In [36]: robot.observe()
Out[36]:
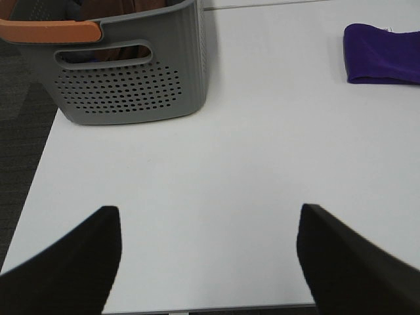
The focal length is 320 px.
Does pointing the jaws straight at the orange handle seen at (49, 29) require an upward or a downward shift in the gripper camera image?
up
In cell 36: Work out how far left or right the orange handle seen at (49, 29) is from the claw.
left: 16.9 cm
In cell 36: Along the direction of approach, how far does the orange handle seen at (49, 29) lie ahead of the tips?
27.7 cm
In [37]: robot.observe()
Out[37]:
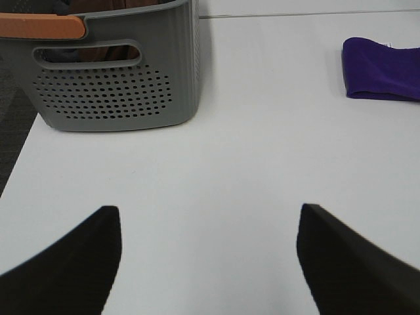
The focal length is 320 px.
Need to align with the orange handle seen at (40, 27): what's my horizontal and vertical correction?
left: 16.3 cm, up: 6.5 cm
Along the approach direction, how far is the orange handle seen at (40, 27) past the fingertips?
24.4 cm
